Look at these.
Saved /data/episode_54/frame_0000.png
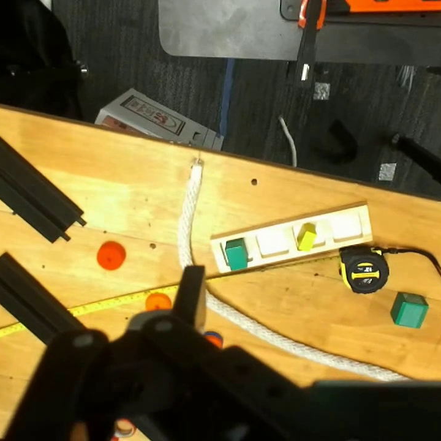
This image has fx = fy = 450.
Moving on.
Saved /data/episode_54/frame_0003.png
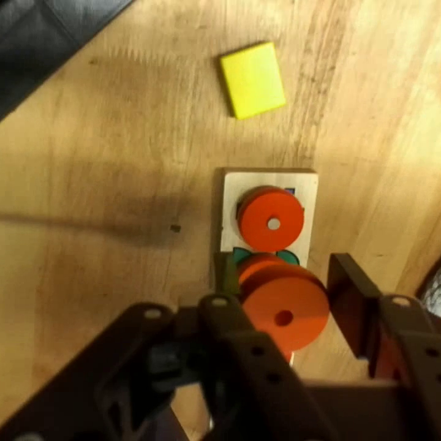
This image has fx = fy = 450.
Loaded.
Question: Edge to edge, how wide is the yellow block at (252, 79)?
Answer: 29 mm

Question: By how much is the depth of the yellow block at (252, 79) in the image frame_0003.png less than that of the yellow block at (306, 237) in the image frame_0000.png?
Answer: 366 mm

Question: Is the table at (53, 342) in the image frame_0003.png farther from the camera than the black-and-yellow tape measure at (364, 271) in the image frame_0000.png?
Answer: No

